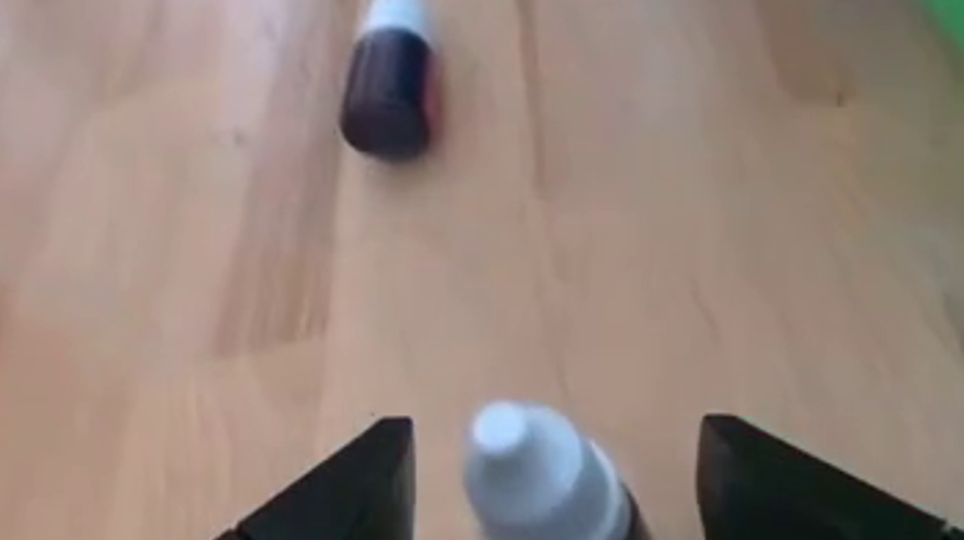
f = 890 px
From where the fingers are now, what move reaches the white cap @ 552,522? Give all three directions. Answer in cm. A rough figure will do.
0 left, 0 down, 1 back
